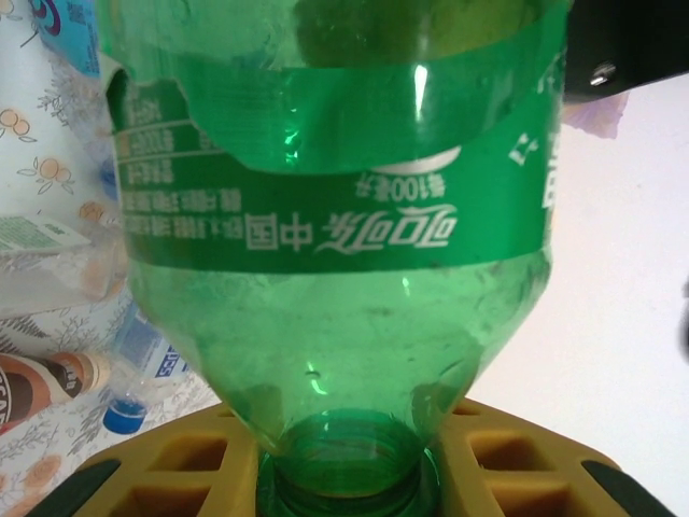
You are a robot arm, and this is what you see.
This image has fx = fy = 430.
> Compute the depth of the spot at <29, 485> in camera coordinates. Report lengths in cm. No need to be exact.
approximately 35 cm
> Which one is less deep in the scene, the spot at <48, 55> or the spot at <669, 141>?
the spot at <48, 55>
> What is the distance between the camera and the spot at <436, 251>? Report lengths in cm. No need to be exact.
approximately 5 cm
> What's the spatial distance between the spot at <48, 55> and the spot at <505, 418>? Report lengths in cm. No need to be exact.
approximately 31 cm
